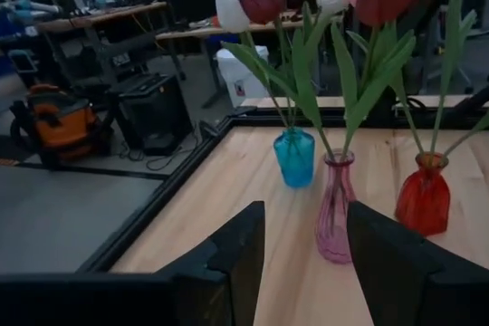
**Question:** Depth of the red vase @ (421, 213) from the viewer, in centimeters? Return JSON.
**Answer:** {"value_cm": 37}

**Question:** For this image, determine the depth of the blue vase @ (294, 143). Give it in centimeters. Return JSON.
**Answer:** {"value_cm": 48}

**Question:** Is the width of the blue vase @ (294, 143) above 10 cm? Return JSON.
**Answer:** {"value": false}

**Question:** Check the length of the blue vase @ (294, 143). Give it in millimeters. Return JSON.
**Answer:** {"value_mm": 103}

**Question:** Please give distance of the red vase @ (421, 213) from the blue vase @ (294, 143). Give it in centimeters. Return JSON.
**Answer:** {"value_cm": 22}

